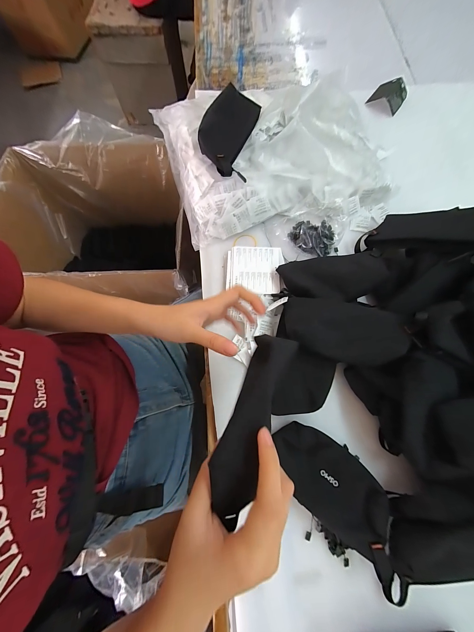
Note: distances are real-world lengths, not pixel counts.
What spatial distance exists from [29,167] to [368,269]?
3.912 ft

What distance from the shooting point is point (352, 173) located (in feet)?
1.559

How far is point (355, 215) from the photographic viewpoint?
499 mm

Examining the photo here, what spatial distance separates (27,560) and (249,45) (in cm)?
116.9

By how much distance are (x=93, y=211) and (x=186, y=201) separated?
0.788 meters

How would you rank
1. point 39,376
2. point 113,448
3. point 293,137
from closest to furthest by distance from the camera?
point 39,376 → point 113,448 → point 293,137

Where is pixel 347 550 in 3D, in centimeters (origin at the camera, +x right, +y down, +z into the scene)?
(16.1, 34.0, 33.3)

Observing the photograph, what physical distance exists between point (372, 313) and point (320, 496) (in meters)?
0.282

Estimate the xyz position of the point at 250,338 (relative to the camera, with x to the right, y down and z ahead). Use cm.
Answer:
(2.3, 4.1, 41.1)

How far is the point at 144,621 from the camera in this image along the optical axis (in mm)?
178

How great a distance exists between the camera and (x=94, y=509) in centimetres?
26.0

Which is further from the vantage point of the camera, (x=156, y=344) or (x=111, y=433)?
(x=156, y=344)

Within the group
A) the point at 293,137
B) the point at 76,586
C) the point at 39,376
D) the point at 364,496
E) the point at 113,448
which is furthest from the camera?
the point at 76,586

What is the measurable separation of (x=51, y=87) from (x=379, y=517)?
304.9 centimetres

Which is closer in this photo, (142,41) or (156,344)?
(156,344)

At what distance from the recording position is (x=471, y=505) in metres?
0.282

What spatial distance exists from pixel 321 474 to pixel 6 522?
13.88 inches

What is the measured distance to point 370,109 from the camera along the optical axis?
2.044 feet

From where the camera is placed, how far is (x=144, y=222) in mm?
1065

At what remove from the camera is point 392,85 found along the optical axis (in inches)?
24.35

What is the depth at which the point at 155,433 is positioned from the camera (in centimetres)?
33.0

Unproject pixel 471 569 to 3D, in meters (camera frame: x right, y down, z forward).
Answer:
(0.284, 0.308, 0.279)

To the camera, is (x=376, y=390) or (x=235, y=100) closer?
(x=376, y=390)
